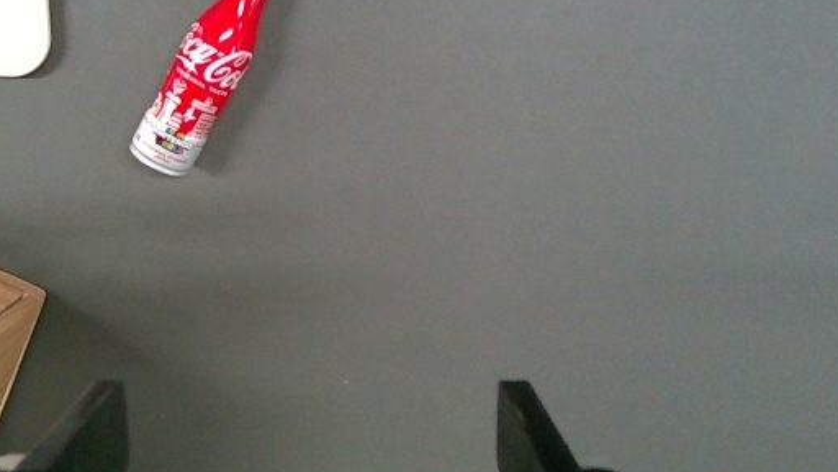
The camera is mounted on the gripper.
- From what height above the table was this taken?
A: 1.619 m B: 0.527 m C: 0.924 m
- B
